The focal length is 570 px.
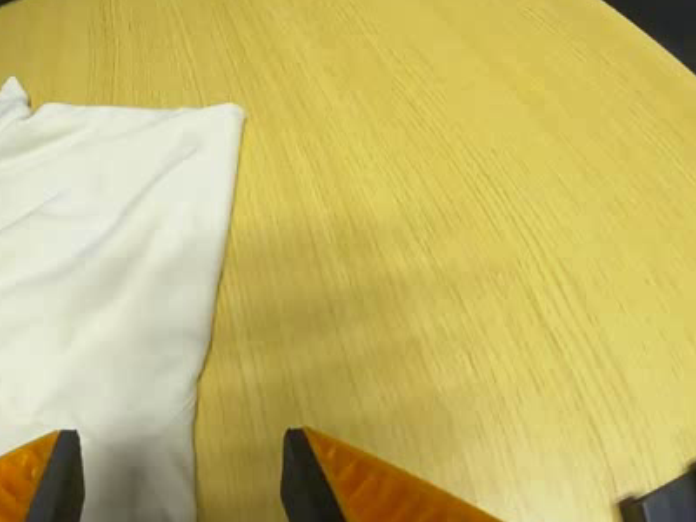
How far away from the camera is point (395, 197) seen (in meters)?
0.316

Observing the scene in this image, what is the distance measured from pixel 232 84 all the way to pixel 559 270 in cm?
27.5

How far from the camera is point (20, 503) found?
100 millimetres

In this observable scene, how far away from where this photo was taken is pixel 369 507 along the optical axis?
4.56 inches

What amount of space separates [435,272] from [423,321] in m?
0.031

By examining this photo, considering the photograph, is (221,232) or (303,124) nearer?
(221,232)

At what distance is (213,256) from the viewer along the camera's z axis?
28.9cm

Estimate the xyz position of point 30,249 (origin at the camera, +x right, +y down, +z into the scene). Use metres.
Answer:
(-0.177, -0.005, 0.276)

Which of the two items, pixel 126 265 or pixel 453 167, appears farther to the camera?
pixel 453 167

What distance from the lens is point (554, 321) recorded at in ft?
0.876

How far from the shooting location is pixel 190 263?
286 mm

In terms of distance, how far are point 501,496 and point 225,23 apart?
45.3cm

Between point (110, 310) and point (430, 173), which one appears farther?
point (430, 173)

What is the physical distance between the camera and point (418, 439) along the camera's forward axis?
0.784 ft

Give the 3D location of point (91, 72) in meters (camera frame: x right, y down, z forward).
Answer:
(-0.217, -0.189, 0.423)

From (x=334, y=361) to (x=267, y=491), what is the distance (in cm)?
7.5

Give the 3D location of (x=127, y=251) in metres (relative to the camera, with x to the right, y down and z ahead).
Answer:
(-0.119, -0.005, 0.286)

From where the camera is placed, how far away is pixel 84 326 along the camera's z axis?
262mm

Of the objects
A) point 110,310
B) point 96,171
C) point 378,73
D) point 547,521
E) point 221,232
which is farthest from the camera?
point 378,73

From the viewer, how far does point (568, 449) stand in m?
0.230

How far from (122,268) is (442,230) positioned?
17.5 cm

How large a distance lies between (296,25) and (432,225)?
0.825ft

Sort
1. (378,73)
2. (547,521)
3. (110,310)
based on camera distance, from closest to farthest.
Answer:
(547,521) < (110,310) < (378,73)
